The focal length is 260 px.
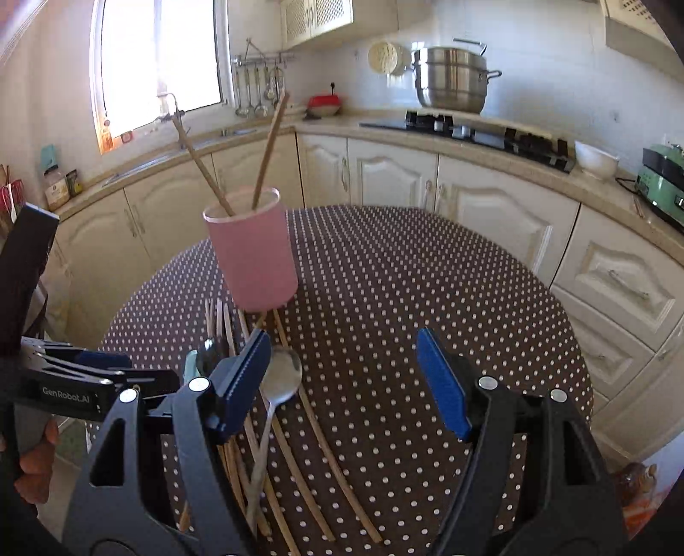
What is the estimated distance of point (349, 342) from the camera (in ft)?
0.76

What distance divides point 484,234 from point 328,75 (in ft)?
5.52

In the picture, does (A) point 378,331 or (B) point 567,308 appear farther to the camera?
(B) point 567,308

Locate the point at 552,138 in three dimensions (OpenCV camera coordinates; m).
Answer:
(0.545, -0.327, 0.464)

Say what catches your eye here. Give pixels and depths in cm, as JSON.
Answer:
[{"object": "pink cup", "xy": [252, 257], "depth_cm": 23.2}]

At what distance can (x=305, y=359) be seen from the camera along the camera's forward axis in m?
0.22

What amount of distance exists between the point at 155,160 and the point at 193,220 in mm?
494

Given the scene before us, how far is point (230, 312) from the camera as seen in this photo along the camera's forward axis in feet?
0.88

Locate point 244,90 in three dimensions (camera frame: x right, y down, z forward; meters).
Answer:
(-0.643, -1.130, 1.359)

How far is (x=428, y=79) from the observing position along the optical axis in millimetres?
725

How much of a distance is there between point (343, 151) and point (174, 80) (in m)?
1.30

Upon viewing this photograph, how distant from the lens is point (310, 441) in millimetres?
155

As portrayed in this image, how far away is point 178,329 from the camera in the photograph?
245 millimetres

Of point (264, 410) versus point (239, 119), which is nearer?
point (264, 410)

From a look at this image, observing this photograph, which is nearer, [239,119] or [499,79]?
[499,79]

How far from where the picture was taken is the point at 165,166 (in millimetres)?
864

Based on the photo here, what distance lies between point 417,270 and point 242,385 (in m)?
0.27

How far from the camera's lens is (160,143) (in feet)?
3.88
